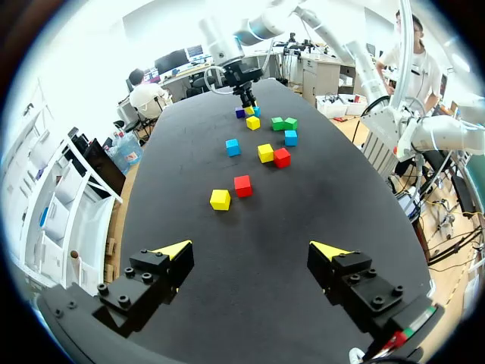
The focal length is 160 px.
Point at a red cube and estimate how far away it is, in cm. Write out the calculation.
Pixel: (241, 182)
Endpoints: (241, 176), (245, 197)
Apparent size = √((245 − 241)² + (197 − 176)²) = 21 px
Actual size ≈ 4.3 cm
Distance = focal length × actual size ÷ apparent size = 160 × 4.3 ÷ 21 = 32.8 cm
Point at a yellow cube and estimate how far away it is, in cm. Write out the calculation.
Pixel: (221, 197)
Endpoints: (220, 189), (220, 209)
Apparent size = 209 − 189 = 20 px
Actual size ≈ 3.9 cm
Distance = focal length × actual size ÷ apparent size = 160 × 3.9 ÷ 20 = 31.2 cm
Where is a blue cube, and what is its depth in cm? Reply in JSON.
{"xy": [231, 144], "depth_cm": 39.6}
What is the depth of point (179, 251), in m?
0.086
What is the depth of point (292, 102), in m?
0.573
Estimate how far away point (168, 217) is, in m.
0.322
